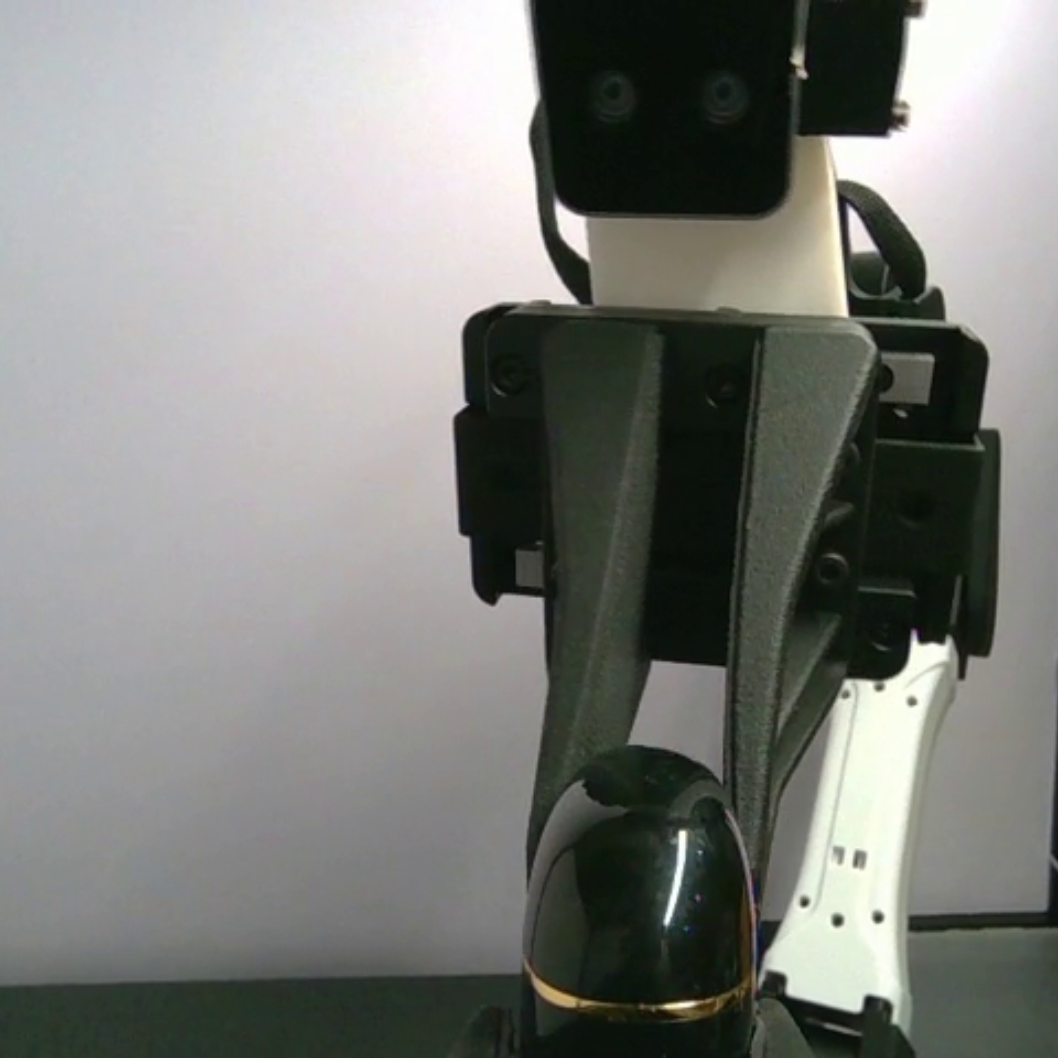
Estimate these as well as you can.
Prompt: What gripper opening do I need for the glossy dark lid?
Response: Around 0.8 inches.

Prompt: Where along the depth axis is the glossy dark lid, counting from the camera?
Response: Around 3.2 inches.

